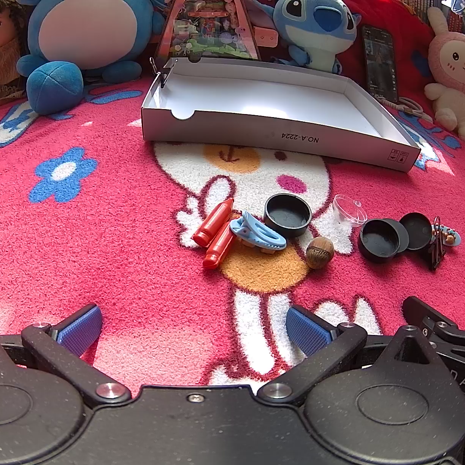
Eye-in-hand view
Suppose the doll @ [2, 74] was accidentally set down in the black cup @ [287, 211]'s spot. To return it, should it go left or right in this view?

Left

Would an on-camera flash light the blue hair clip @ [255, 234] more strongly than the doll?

Yes

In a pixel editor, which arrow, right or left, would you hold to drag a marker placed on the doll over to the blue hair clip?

Right

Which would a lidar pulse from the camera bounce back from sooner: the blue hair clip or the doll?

The blue hair clip

